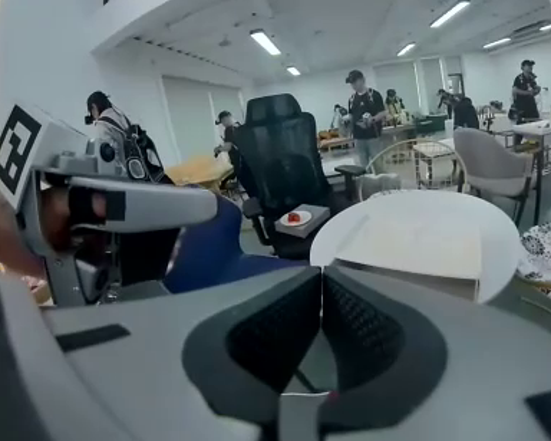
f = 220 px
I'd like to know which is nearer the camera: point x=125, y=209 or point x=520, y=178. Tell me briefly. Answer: It looks like point x=125, y=209 is nearer.
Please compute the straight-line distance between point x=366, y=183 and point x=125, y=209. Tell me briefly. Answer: Estimated: 219.1 centimeters.
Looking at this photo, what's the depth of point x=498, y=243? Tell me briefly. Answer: 30.9 centimeters or so.
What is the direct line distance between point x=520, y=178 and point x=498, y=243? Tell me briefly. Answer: Close to 82.9 centimeters.
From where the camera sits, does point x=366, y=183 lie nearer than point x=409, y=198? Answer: No
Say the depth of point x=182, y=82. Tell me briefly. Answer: It's roughly 366.1 centimeters from the lens.
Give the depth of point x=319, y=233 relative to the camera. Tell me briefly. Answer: 62.4 centimeters.
